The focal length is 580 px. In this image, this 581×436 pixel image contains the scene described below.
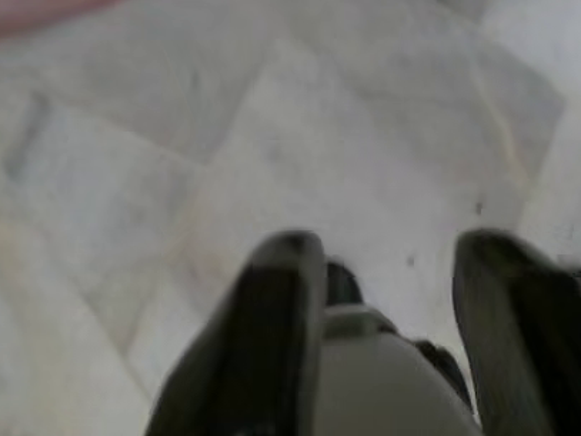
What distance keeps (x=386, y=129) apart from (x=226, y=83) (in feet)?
0.603

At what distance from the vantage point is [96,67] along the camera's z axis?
26.17 inches

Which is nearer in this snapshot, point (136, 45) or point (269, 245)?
point (269, 245)

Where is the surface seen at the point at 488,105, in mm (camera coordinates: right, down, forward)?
(219, -125, 621)

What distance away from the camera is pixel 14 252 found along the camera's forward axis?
66.3 centimetres

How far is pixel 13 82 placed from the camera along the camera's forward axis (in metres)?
0.674

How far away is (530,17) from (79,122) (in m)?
0.518

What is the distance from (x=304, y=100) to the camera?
63.8cm

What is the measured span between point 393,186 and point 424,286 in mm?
113

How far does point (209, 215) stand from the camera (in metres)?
0.641

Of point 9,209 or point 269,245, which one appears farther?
point 9,209

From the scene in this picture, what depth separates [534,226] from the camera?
0.608m

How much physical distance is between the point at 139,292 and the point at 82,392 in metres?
0.123

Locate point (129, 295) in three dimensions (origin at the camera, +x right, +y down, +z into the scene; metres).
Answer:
(-0.173, 0.083, 0.647)

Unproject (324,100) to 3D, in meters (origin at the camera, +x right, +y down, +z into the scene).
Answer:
(0.038, -0.129, 0.636)

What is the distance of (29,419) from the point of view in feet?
2.143

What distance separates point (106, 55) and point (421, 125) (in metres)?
0.360

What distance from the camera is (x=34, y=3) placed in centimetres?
63.2

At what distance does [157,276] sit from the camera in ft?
2.113

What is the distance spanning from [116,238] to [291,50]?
0.923 feet

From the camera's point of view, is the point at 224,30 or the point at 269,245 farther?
the point at 224,30
